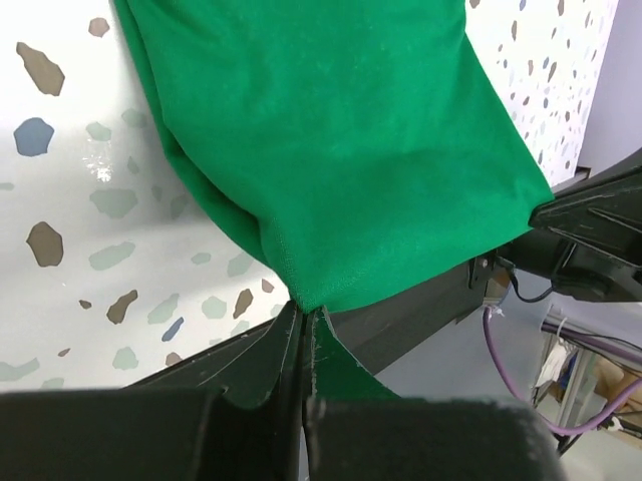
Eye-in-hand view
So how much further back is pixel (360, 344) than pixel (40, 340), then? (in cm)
17.2 centimetres.
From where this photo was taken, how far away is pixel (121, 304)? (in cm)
19.8 centimetres.
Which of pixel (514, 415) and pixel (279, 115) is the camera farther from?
Pixel (279, 115).
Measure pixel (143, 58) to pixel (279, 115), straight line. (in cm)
6.6 centimetres.
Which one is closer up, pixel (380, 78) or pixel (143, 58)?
Pixel (143, 58).
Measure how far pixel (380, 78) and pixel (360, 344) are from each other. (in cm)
22.0 centimetres.
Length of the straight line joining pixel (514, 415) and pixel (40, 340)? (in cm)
20.9 centimetres.
